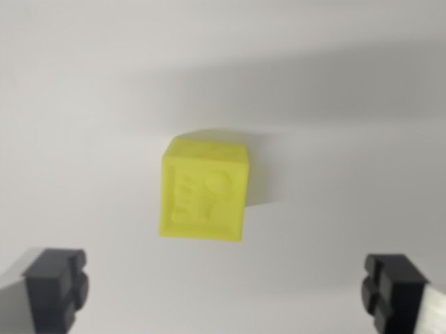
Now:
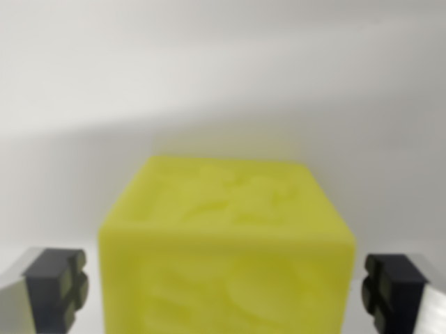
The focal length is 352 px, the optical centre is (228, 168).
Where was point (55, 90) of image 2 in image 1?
[130, 105]
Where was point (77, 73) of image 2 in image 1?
[141, 98]
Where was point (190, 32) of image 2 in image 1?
[193, 82]
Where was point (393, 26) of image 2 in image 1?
[282, 84]
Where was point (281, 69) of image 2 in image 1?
[233, 100]
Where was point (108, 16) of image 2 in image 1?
[157, 74]
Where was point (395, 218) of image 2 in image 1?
[287, 172]
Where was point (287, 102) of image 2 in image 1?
[236, 115]
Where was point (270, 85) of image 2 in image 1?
[228, 107]
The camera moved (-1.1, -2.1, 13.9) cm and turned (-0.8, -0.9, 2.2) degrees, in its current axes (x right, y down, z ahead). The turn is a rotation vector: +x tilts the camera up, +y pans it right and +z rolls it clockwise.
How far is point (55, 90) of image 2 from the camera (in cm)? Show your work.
Match in image 1: (130, 105)
Lens distortion: small
With the camera's turn undone = (130, 105) rotated by (0.8, 0.9, -2.2) degrees = (133, 104)
Disparity in x = 133 - 55 = 78 px
Pixels from centre = 133 - 228 = -95 px
Depth = (focal length * move right - pixels from centre * move ahead) / disparity = (352 * (-1.1) - (-95) * 13.9) / 78 = (-387.2 - (-1320.5)) / 78 = 933.3 / 78 = 12.0 cm
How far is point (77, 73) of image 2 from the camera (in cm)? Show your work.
Match in image 1: (141, 98)
Lens distortion: small
With the camera's turn undone = (141, 98) rotated by (0.8, 0.9, -2.2) degrees = (144, 96)
Disparity in x = 144 - 77 = 67 px
Pixels from centre = 144 - 228 = -84 px
Depth = (focal length * move right - pixels from centre * move ahead) / disparity = (352 * (-1.1) - (-84) * 13.9) / 67 = (-387.2 - (-1167.6)) / 67 = 780.4 / 67 = 11.6 cm
